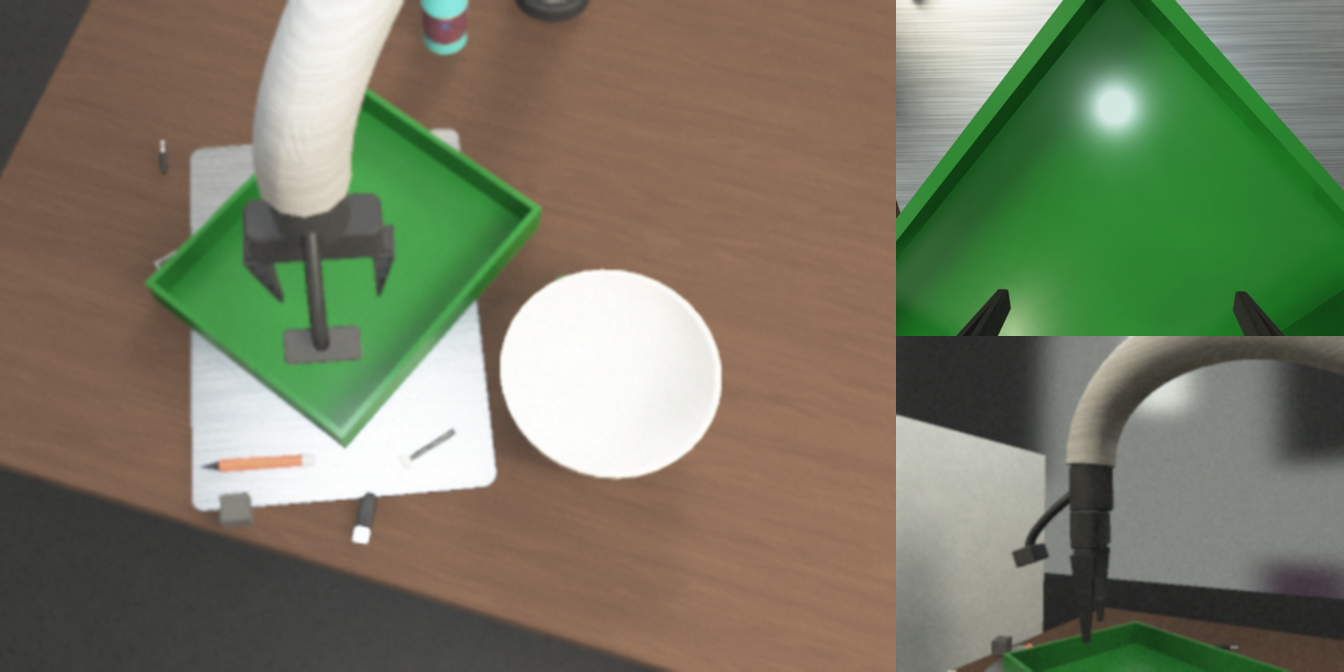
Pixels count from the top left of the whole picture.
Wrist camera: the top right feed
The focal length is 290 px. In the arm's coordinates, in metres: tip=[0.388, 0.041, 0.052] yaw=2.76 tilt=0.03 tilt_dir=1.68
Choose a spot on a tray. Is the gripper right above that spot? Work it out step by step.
Tray: at (1123, 194)
Spot straight below the gripper: (1120, 209)
Offset right in the picture ≈ 0.001 m
Offset up in the picture ≈ 0.010 m
Picture right, in the arm's axes = (cos(yaw), sin(yaw)) = (cos(2.76), sin(2.76)) = (-0.928, 0.372)
Picture up, in the arm's axes = (-sin(yaw), cos(yaw)) = (-0.372, -0.928)
Move = offset right * picture right + offset up * picture up = 0.001 * (-0.928, 0.372) + 0.010 * (-0.372, -0.928) = (-0.005, -0.009) m
Target = tip + move = (0.388, 0.041) + (-0.005, -0.009) = (0.383, 0.032) m
Distance to move = sqrt((-0.005)^2 + (-0.009)^2) = 0.010 m
Lined up (within 0.02 m)? 0.010 < 0.02, so yes
